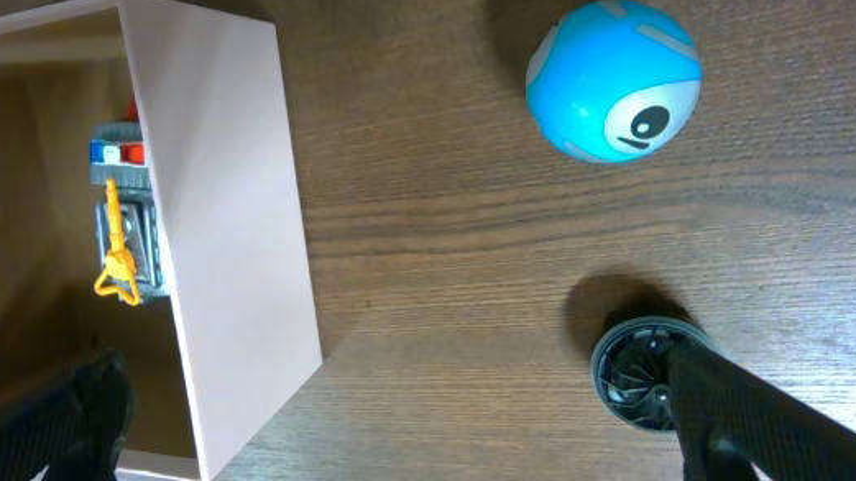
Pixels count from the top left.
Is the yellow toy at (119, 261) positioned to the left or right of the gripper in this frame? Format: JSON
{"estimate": "left"}
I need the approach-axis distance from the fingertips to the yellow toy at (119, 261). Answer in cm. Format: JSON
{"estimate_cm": 12.2}
